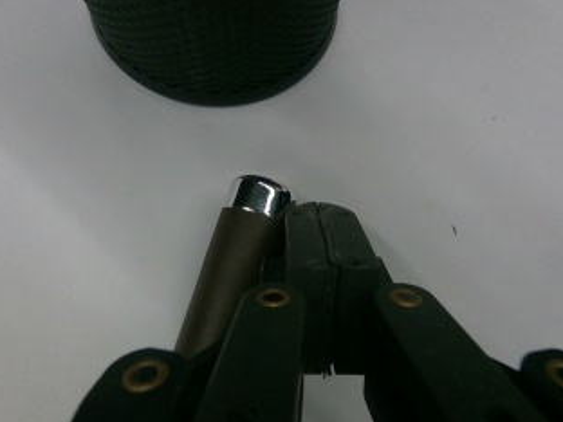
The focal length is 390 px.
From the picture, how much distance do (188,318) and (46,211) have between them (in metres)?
0.061

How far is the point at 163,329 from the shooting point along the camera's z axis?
10.7 cm

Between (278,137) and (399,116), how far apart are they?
0.042 m

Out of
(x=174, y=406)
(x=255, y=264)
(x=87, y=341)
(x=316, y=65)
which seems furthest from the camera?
(x=316, y=65)

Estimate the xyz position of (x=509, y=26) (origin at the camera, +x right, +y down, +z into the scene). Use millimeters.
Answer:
(86, -69, 145)

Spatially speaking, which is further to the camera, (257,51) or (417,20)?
(417,20)

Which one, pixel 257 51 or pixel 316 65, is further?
pixel 316 65

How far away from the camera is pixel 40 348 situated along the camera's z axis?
10.3 centimetres

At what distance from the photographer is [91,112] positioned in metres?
0.122

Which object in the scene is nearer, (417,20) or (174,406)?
(174,406)

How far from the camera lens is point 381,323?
0.202 ft

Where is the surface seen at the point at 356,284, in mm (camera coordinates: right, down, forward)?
(13, 13, 68)

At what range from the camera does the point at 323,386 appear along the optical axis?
0.349 feet

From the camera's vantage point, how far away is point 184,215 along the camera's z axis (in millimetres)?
116

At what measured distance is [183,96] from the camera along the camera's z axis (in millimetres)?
123

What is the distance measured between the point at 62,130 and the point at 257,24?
0.068 m

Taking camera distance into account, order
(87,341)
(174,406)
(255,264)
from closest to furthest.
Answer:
(174,406) → (255,264) → (87,341)

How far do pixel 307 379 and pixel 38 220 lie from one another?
8.8 centimetres

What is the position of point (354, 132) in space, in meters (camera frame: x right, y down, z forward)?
(0.024, -0.026, 0.128)

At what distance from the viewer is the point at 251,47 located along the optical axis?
0.350 ft

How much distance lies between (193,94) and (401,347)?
9.8 centimetres

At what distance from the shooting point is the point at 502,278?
11.9cm
